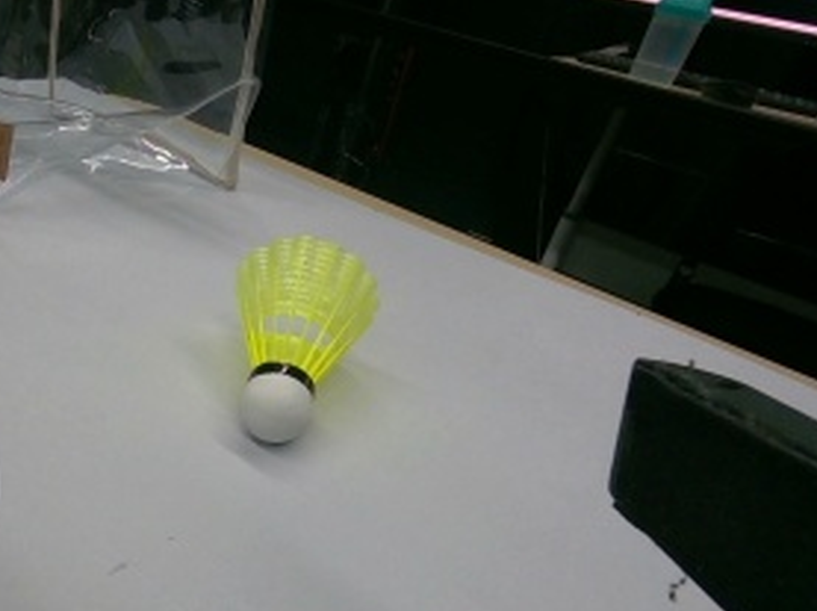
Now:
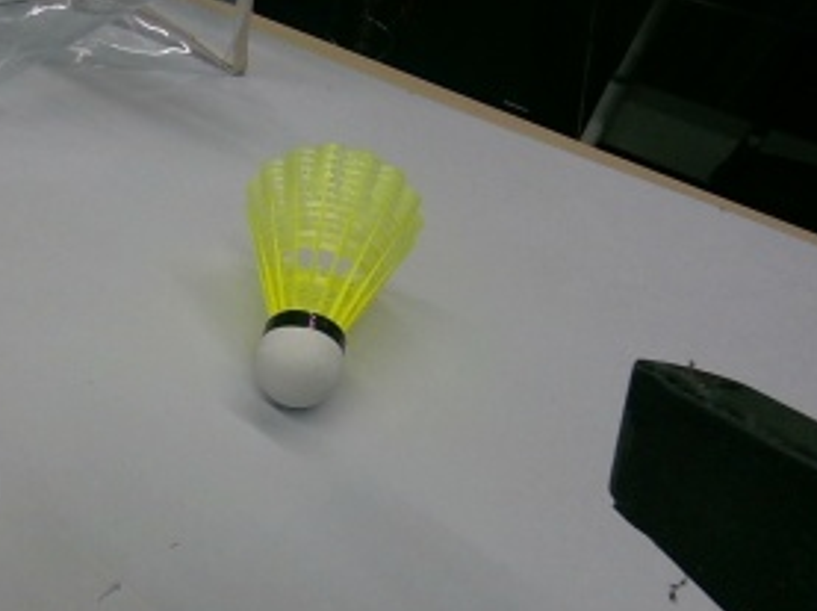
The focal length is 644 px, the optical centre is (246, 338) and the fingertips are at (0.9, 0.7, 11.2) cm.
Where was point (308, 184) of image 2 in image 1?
[286, 265]
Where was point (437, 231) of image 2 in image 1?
[396, 318]
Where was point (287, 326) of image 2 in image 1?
[267, 373]
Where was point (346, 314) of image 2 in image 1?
[316, 368]
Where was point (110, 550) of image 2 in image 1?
[112, 555]
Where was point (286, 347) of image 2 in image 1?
[266, 391]
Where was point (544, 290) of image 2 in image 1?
[490, 369]
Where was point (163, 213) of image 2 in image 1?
[164, 293]
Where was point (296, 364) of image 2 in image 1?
[274, 403]
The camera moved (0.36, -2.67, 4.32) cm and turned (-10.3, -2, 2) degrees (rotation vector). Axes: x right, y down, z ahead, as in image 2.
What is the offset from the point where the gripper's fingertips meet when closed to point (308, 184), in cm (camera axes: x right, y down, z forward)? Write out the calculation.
Match in image 1: (286, 265)
Lens distortion: small
Corrected for the turn = (286, 265) rotated by (10.3, 2, -2) degrees = (306, 142)
Disparity in y = 142 - 184 = -42 px
Pixels from centre = 142 - 338 = -196 px
Depth = (focal length * move down - pixels from centre * move ahead) / disparity = (644 * (-2.67) - (-196) * 4.32) / (-42) = (-1719.48 - (-846.72)) / (-42) = -872.76 / (-42) = 20.8 cm
Right of the camera = (x - centre x) * depth / focal length = (308 - 246) * 20.8 / 644 = 2.0 cm
Down from the camera = (y - centre y) * depth / focal length = (184 - 338) * 20.8 / 644 = -5.0 cm
From the fingertips = (right, down, depth) - fingertips = (2.0, -5.0, 20.8) - (0.9, 0.7, 11.2) = (1.1, -5.7, 9.6) cm
Between the fingers? no
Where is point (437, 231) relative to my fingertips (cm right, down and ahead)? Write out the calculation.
Match in image 1: (396, 318)
Lens distortion: small
Corrected for the turn = (396, 318) rotated by (10.3, 2, -2) degrees = (421, 194)
Disparity in y = 194 - 231 = -37 px
Pixels from centre = 194 - 338 = -144 px
Depth = (focal length * move down - pixels from centre * move ahead) / disparity = (644 * (-2.67) - (-144) * 4.32) / (-37) = (-1719.48 - (-622.08)) / (-37) = -1097.4 / (-37) = 29.7 cm
Right of the camera = (x - centre x) * depth / focal length = (437 - 246) * 29.7 / 644 = 8.8 cm
Down from the camera = (y - centre y) * depth / focal length = (231 - 338) * 29.7 / 644 = -4.9 cm
From the fingertips = (right, down, depth) - fingertips = (8.8, -4.9, 29.7) - (0.9, 0.7, 11.2) = (7.9, -5.6, 18.5) cm
Between the fingers? no
